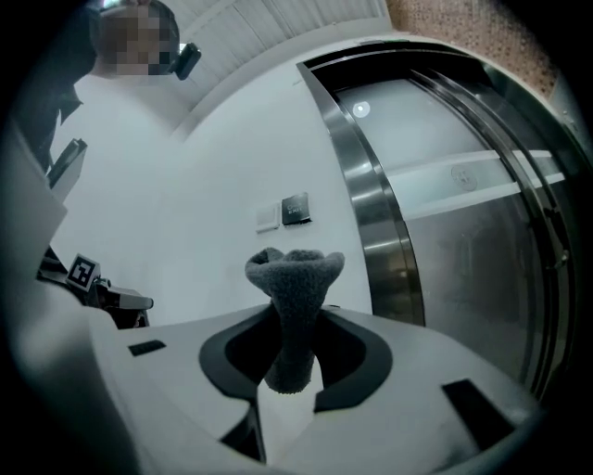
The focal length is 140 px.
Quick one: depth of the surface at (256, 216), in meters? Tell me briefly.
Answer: The camera is separated from the surface at (256, 216) by 0.452 m.
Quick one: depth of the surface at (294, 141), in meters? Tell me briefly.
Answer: The camera is separated from the surface at (294, 141) by 0.494 m.
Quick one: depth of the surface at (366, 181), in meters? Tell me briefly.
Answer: The camera is separated from the surface at (366, 181) by 0.286 m.
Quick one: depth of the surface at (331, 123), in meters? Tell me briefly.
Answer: The camera is separated from the surface at (331, 123) by 0.390 m.
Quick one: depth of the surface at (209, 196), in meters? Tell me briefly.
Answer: The camera is separated from the surface at (209, 196) by 0.662 m.
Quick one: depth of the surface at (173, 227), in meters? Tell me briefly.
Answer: The camera is separated from the surface at (173, 227) by 0.835 m.
